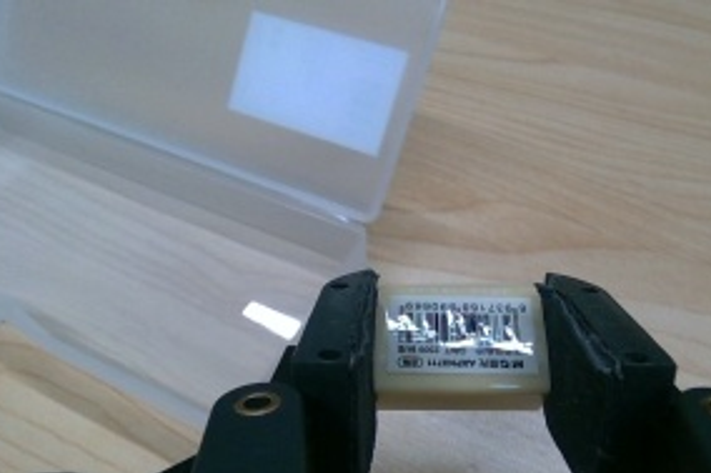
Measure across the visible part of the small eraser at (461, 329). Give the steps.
Physical span ≈ 2.2 cm
Endpoints: (461, 286), (461, 406)
Span in the image = 406 - 286 = 120 px
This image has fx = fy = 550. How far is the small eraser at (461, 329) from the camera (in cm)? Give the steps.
Depth = focal length · physical span / span in the image = 550 · 2.2 / 120 = 10.1 cm
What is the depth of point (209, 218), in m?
0.193
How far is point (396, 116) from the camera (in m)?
0.159
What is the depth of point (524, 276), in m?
0.179
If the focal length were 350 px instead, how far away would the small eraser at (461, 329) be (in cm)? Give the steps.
Depth = focal length · physical span / span in the image = 350 · 2.2 / 120 = 6.4 cm
